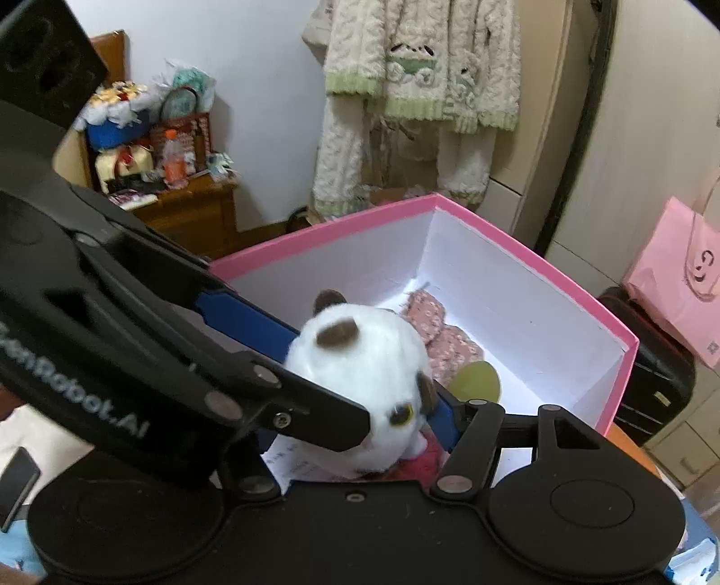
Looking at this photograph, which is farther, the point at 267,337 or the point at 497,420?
the point at 267,337

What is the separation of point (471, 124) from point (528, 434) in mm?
931

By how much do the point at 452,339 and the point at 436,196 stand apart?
12.0 centimetres

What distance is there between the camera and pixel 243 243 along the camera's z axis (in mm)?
1411

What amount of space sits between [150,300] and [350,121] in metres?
0.80

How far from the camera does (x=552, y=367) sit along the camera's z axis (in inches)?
9.37

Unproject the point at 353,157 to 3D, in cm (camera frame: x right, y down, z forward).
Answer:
(-0.4, -39.2, 78.7)

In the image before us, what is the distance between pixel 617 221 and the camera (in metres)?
0.64

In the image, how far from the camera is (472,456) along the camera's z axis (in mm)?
66

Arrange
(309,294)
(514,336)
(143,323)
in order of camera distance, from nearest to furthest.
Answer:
(143,323) → (309,294) → (514,336)

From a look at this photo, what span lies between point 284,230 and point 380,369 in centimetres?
151.0

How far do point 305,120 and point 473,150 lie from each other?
70.8cm

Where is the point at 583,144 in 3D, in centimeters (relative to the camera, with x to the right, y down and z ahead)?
(59.3, -43.4, 63.6)

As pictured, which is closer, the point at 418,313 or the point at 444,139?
the point at 418,313

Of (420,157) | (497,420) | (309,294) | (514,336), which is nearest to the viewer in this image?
(497,420)

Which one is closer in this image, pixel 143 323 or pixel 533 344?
pixel 143 323

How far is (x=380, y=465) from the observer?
124mm

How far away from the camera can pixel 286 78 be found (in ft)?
3.42

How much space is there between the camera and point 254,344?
6.03 inches

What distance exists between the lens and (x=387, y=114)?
2.251ft

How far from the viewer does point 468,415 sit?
0.327ft

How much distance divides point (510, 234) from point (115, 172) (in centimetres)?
129.0

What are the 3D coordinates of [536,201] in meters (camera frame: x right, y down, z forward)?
(0.613, -0.374, 0.965)
